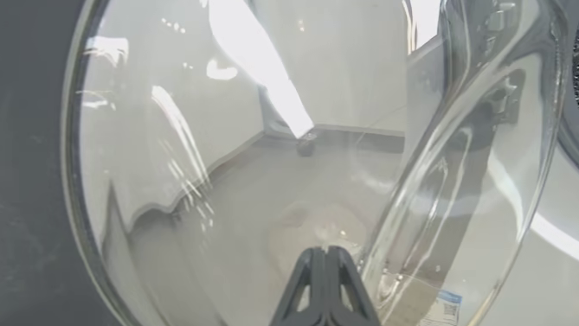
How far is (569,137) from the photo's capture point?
38.7 cm

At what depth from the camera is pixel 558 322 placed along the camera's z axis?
0.473m

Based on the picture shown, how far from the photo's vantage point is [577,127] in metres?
0.379

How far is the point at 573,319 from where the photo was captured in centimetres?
46.1

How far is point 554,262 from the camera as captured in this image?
0.444 meters

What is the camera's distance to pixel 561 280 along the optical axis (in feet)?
1.470
